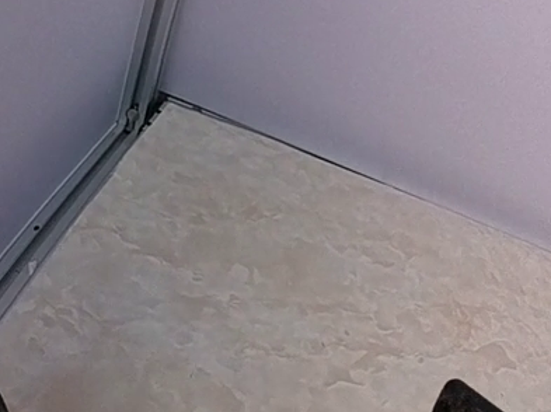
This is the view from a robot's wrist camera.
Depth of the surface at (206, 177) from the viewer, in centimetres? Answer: 40.6
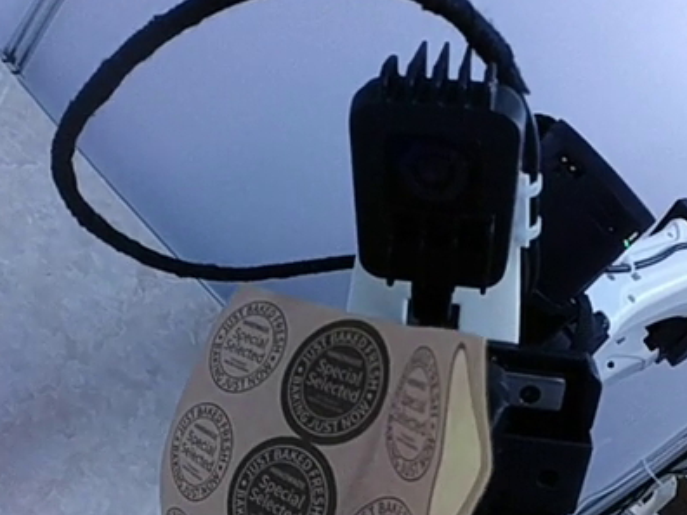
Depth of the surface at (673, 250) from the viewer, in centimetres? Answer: 36.9
